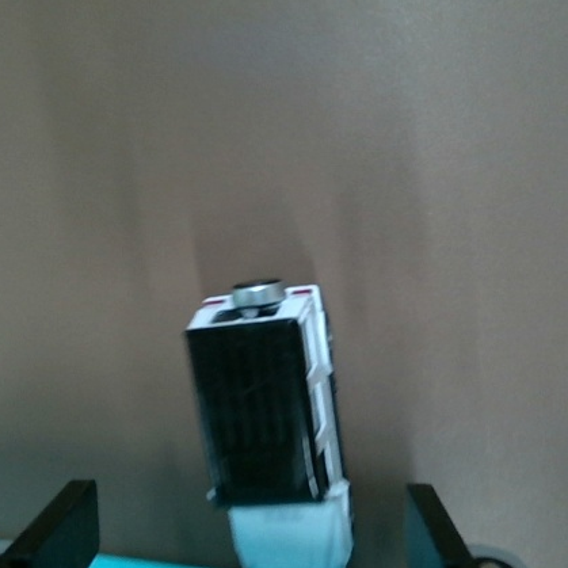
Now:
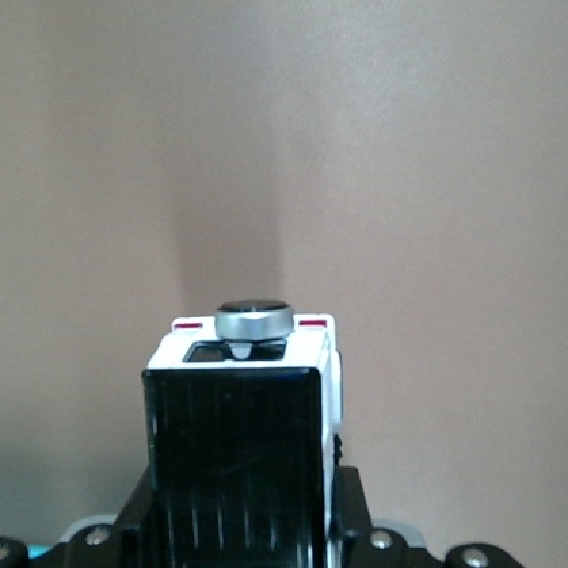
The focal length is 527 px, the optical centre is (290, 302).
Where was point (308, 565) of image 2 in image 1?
moved
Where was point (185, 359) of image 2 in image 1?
moved
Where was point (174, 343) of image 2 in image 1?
moved
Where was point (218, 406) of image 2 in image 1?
moved
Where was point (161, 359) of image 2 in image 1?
moved
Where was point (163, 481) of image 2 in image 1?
on the gripper
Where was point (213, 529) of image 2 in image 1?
moved
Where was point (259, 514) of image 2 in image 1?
moved
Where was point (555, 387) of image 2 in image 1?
out of view
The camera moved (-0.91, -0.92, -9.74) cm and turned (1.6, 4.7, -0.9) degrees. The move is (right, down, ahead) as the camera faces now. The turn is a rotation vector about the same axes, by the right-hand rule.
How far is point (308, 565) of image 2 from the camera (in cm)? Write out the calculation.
In image 1: it moved, so can't triangulate
Depth by eye ≈ 12.2 cm
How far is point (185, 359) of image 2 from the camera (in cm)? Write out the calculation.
In image 1: it moved, so can't triangulate
Depth by eye ≈ 12.6 cm
